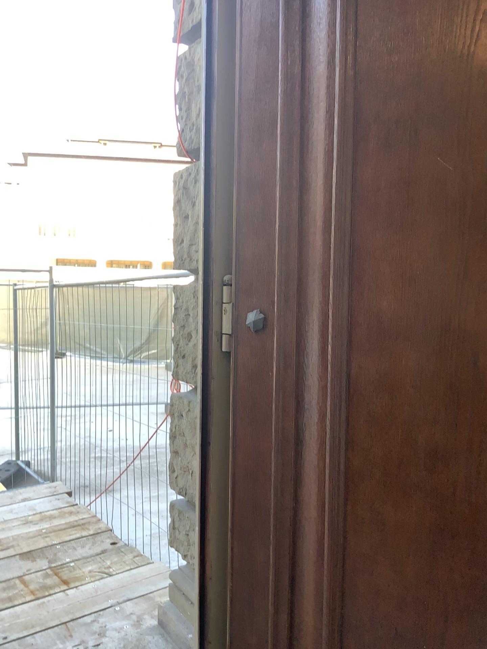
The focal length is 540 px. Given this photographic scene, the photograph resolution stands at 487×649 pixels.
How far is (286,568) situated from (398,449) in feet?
1.59

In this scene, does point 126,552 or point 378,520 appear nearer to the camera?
point 378,520

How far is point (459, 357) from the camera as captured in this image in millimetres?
1290

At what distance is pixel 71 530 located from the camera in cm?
354

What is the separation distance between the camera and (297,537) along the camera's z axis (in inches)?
58.9

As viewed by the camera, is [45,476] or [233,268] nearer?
[233,268]

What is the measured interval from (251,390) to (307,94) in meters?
0.83

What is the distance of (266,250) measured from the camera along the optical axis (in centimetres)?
153

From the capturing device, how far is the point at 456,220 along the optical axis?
1.28m

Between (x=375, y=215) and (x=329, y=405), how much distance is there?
0.51 meters

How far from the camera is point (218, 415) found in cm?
165

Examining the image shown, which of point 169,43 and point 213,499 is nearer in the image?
point 213,499

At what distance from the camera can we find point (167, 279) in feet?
8.20

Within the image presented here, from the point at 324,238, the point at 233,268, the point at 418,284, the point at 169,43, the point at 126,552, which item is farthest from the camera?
the point at 126,552

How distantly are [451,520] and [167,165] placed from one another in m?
1.87

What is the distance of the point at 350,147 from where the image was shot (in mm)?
1402

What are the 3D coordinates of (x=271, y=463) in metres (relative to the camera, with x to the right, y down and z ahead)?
(0.08, 0.42, 1.53)

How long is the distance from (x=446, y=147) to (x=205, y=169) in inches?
28.2

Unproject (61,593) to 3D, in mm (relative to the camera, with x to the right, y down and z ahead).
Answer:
(-956, 1453, 2850)

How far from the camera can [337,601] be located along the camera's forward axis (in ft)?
4.73

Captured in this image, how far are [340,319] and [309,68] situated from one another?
67 centimetres

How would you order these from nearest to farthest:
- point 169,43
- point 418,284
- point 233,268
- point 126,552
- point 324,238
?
1. point 418,284
2. point 324,238
3. point 233,268
4. point 169,43
5. point 126,552

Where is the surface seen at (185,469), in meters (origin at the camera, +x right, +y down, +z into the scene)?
(-0.25, 0.67, 2.40)
